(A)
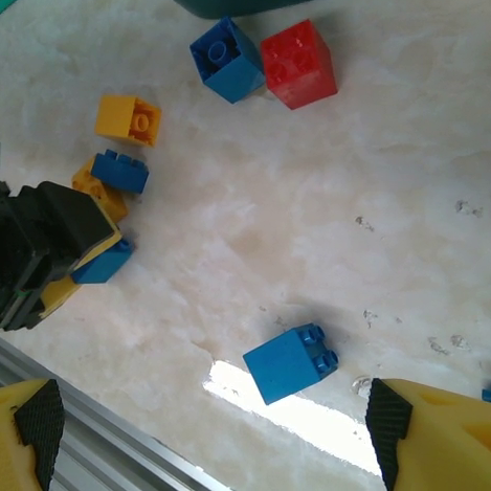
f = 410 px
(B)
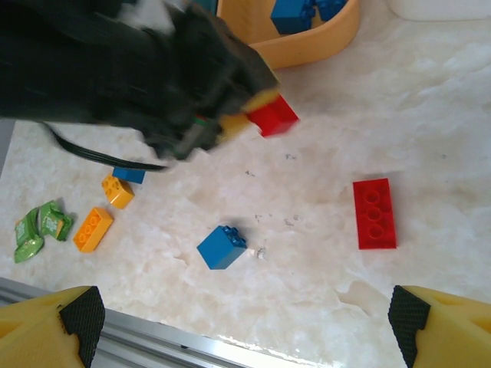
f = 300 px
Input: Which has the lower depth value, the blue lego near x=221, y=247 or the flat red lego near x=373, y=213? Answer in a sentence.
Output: Of the flat red lego near x=373, y=213 and the blue lego near x=221, y=247, the one nearer the lens is the flat red lego.
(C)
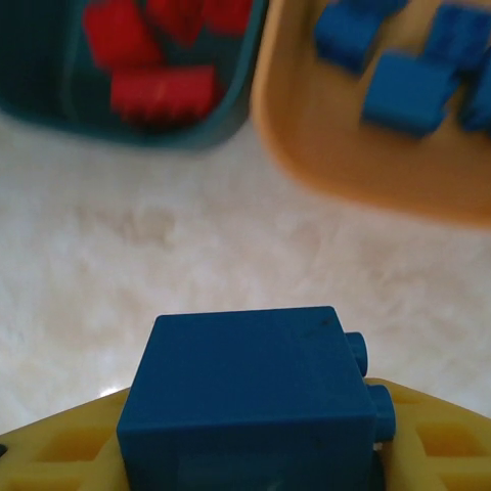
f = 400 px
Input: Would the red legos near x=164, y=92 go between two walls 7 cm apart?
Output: yes
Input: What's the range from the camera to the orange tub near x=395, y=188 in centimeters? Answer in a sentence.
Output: The camera sees the orange tub near x=395, y=188 at a depth of 24.3 cm.
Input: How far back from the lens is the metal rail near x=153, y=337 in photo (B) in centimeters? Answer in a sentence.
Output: In camera coordinates, the metal rail near x=153, y=337 in photo (B) has a depth of 38.4 cm.
